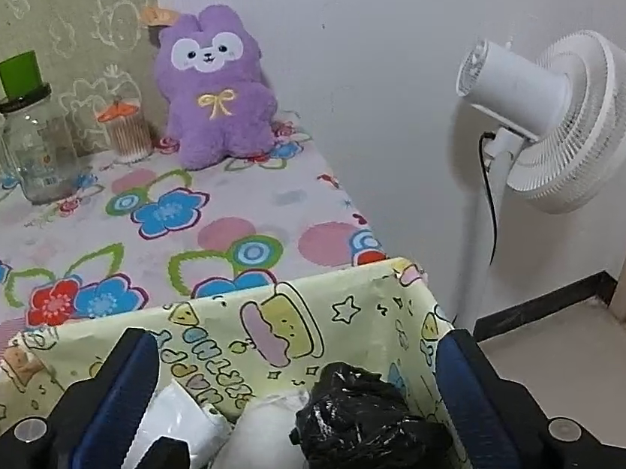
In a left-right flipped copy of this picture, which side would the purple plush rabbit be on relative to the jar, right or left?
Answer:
Left.
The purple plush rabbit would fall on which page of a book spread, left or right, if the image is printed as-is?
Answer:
Left.
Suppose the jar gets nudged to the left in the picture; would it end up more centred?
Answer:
No.
